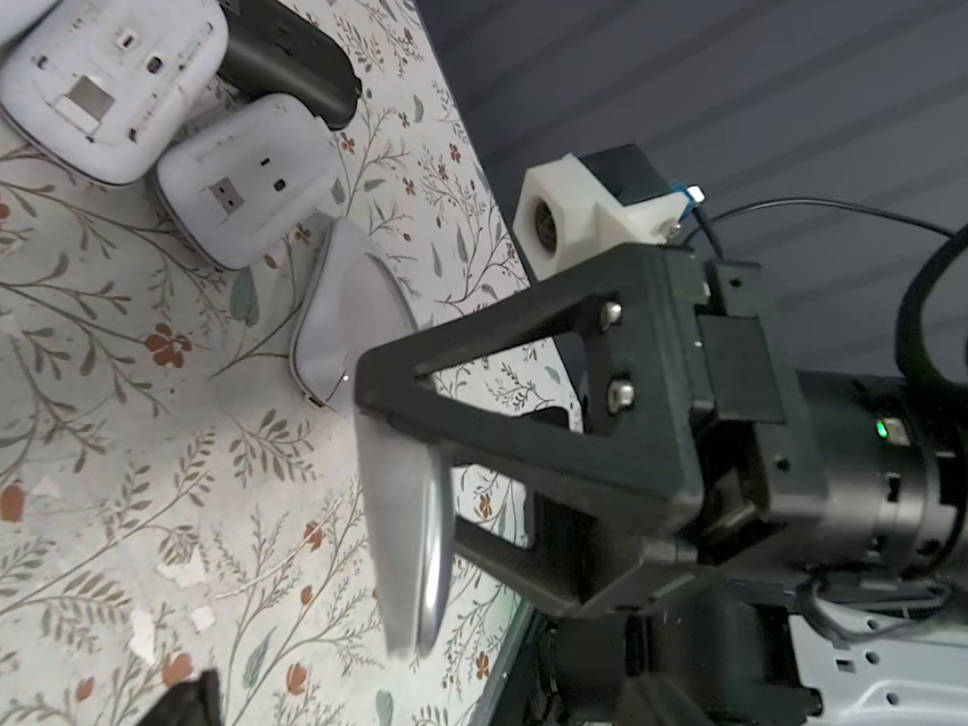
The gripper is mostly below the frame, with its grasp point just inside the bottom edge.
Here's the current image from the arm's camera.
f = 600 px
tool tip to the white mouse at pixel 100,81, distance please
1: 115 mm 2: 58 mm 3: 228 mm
3
